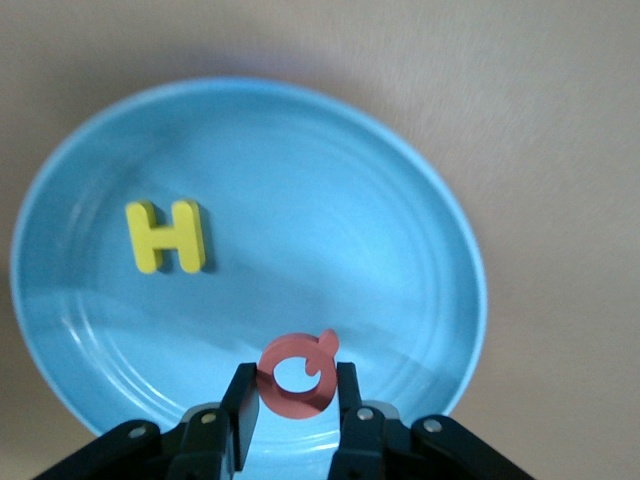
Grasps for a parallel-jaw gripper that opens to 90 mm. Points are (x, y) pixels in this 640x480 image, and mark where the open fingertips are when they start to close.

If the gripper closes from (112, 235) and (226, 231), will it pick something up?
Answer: Yes

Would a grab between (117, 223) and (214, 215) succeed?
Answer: Yes

